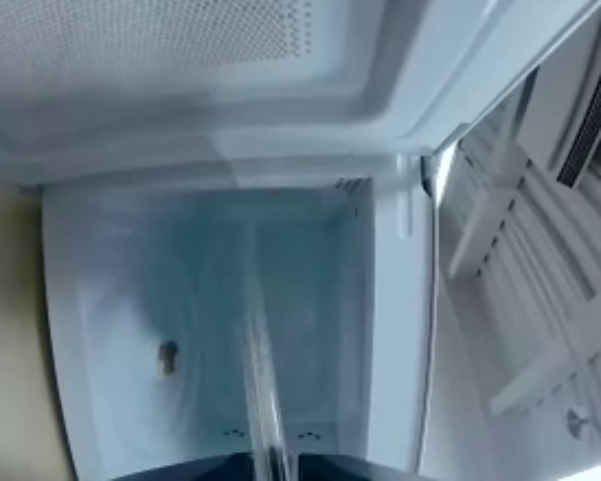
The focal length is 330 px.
### farther from camera: pixel x=496, y=387 or pixel x=387, y=23?
pixel x=496, y=387

### Is distance camera to pixel x=95, y=262 smaller than 1 foot?
yes

### Guess how far pixel x=529, y=462 is from the lens. A rough figure will do. Write numbers in words.
seven feet

